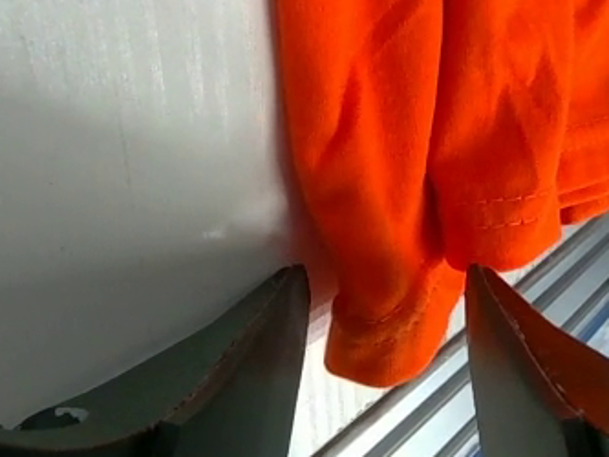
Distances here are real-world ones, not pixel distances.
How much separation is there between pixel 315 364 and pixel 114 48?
91 mm

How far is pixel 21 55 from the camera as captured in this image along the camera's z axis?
0.319ft

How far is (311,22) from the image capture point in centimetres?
12.4

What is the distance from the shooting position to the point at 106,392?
0.089 metres

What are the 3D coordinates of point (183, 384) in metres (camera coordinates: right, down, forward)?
(-0.015, 0.018, 0.089)

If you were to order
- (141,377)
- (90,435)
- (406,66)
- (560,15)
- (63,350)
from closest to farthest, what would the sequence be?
(90,435), (141,377), (63,350), (406,66), (560,15)

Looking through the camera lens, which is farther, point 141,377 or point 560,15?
point 560,15

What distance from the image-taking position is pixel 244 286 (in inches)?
5.62

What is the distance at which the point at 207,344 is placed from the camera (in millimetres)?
104

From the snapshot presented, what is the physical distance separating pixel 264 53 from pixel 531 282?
17.0cm

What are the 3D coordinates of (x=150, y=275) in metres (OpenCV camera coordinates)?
(-0.026, 0.007, 0.126)

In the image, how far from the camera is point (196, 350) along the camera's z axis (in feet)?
0.333

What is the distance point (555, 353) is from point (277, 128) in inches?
2.57

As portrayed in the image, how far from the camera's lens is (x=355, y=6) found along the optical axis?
129mm

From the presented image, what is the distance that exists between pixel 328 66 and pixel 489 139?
0.048m

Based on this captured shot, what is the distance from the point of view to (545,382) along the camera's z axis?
0.278 ft

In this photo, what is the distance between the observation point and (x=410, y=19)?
13.7 cm

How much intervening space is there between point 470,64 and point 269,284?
62 mm

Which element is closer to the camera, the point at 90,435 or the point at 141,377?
the point at 90,435

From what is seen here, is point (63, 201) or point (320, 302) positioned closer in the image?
point (63, 201)

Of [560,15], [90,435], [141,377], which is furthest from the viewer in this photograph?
[560,15]

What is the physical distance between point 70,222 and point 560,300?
0.753 feet

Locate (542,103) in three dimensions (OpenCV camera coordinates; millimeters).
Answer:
(54, -29, 160)
